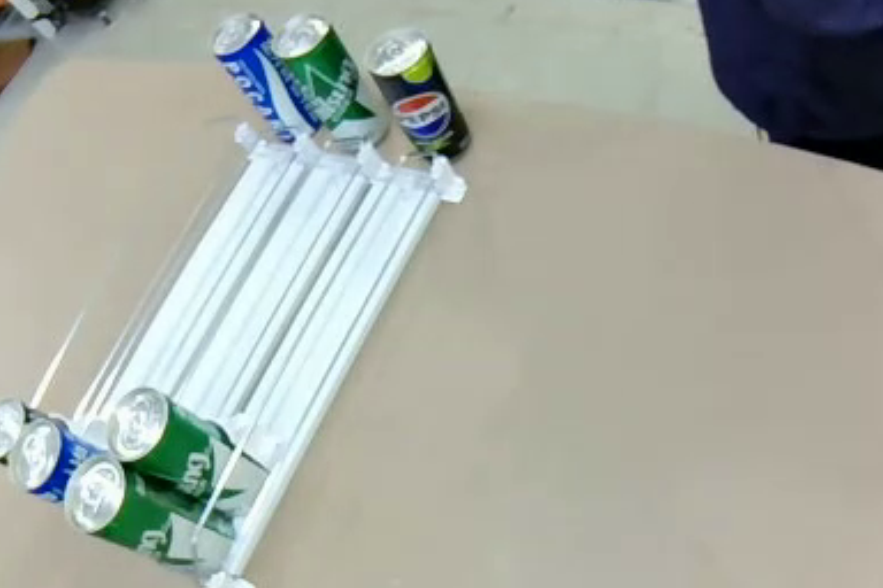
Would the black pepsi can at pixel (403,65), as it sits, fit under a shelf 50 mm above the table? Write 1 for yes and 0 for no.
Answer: 0
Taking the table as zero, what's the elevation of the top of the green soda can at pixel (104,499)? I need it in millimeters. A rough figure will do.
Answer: 146 mm
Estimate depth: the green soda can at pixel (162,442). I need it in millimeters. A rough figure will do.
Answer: 496 mm
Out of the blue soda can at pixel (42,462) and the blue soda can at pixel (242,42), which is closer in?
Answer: The blue soda can at pixel (42,462)
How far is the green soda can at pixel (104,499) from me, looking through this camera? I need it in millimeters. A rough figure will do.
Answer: 492 mm
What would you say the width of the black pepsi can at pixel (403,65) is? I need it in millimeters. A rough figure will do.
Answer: 45 mm
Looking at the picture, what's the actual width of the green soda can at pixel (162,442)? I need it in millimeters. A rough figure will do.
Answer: 47 mm
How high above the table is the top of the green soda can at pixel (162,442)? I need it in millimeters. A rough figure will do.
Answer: 146 mm
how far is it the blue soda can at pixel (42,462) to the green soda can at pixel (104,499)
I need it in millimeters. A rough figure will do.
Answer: 71 mm
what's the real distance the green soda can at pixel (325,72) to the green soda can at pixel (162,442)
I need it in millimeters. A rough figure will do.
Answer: 333 mm
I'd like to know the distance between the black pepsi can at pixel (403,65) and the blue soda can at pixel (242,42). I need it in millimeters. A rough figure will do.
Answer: 152 mm
